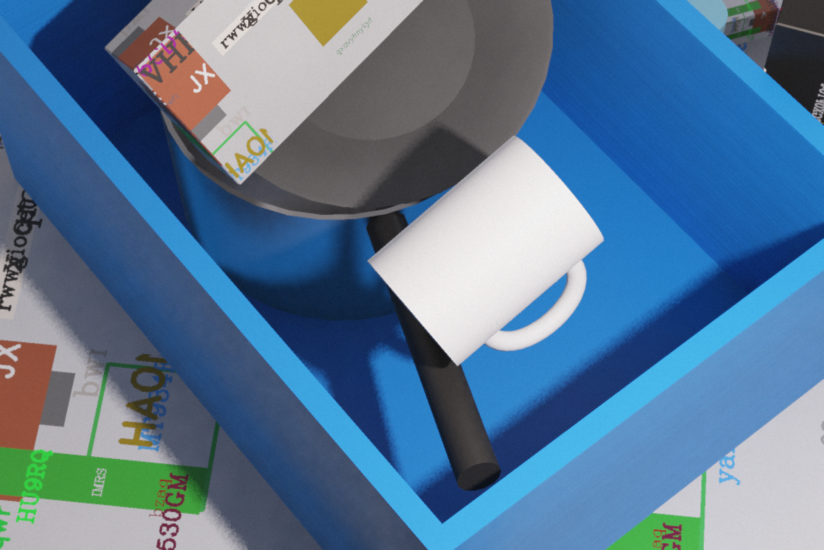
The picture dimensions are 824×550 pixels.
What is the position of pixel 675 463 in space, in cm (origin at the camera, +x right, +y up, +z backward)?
(13.8, -9.9, -102.5)

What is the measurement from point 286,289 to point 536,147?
0.188 metres

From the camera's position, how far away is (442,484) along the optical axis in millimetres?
1074

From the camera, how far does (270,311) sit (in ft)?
3.699

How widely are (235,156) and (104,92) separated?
0.571ft

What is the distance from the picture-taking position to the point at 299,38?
3.289ft

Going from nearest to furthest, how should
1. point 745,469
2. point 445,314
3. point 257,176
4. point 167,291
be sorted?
point 445,314 < point 167,291 < point 745,469 < point 257,176

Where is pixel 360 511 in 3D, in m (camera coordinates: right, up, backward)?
(-0.024, -0.113, -0.939)

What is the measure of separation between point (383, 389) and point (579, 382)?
11.1 cm

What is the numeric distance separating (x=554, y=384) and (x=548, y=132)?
0.561ft

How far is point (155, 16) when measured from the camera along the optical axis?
98.4 centimetres

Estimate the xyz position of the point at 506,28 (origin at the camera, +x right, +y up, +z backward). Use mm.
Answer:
(51, 133, -1057)

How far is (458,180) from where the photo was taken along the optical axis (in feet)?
3.376

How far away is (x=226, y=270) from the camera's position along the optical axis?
1125 mm

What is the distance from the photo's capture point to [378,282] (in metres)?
1.090

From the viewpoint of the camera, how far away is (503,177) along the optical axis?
917 millimetres

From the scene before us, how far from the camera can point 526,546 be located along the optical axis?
952mm

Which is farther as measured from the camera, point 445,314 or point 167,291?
point 167,291

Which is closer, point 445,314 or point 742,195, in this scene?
point 445,314

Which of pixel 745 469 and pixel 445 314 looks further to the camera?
pixel 745 469

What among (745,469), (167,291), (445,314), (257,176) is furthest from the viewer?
(257,176)

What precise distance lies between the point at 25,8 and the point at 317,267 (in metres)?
0.209
